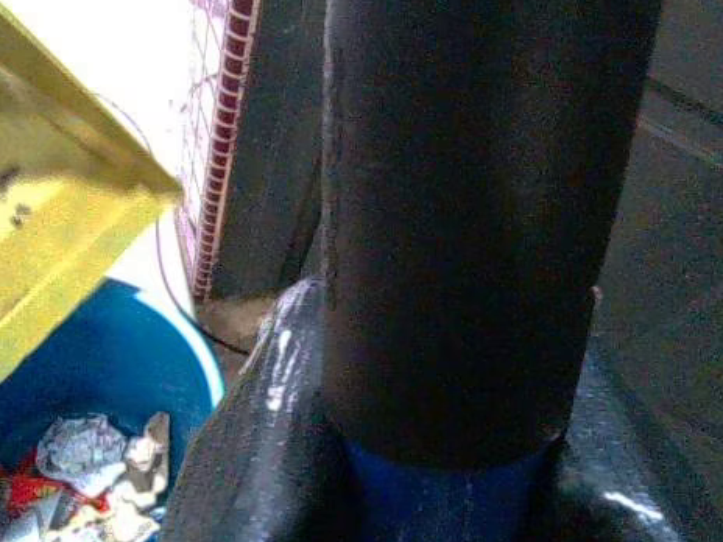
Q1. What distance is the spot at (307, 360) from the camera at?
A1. The spot at (307, 360) appears at a camera distance of 0.067 m.

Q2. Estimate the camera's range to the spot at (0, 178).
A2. As far as I can tell, the spot at (0, 178) is 0.502 m from the camera.

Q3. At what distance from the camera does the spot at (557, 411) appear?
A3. Seen from the camera, the spot at (557, 411) lies at a depth of 0.061 m.

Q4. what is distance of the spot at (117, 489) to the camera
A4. The z-distance from the camera to the spot at (117, 489) is 0.700 m.

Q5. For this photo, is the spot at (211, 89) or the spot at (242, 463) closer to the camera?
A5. Out of the spot at (211, 89) and the spot at (242, 463), closest to the camera is the spot at (242, 463).

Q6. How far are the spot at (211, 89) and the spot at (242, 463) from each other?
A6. Straight-line distance, the spot at (211, 89) to the spot at (242, 463): 0.551 m.

